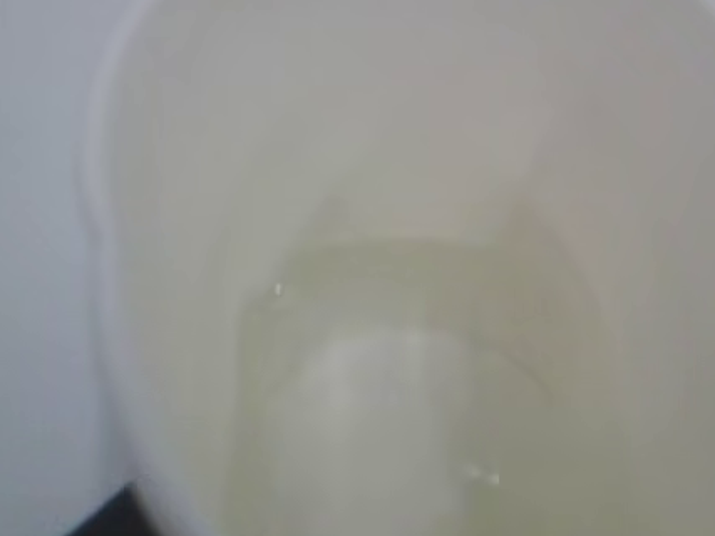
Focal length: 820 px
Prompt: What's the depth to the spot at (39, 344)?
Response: Approximately 6.8in

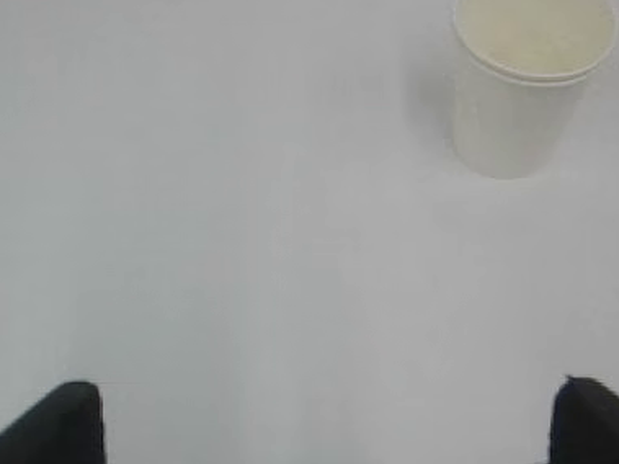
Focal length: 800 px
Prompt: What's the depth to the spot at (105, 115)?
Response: Approximately 18.2in

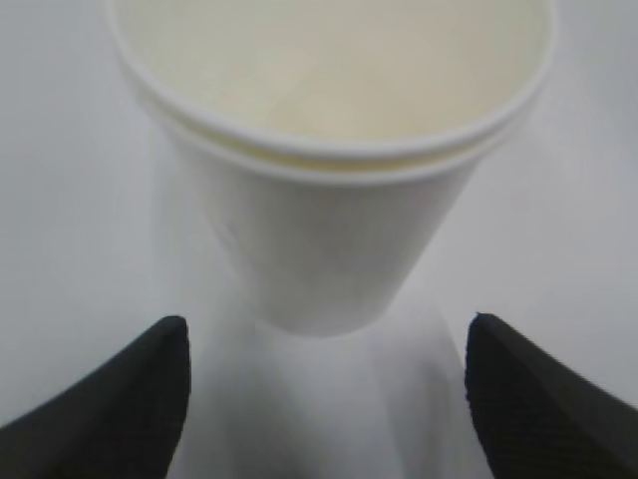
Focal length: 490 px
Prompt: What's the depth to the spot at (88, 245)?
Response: Approximately 6.3in

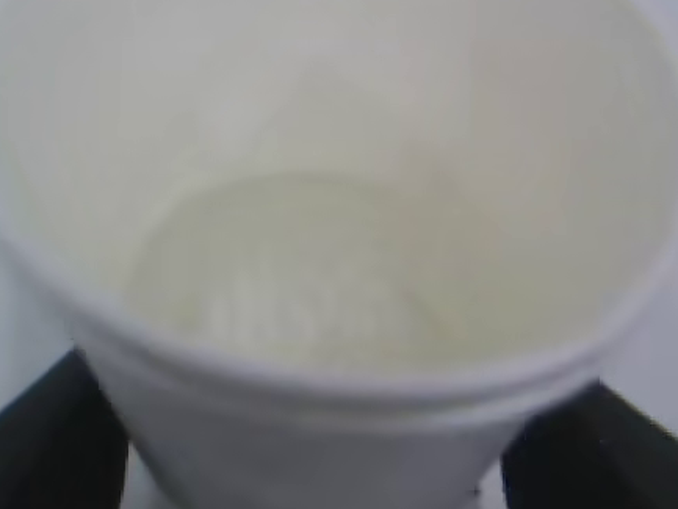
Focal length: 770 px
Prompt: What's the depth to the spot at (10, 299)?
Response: Approximately 6.4in

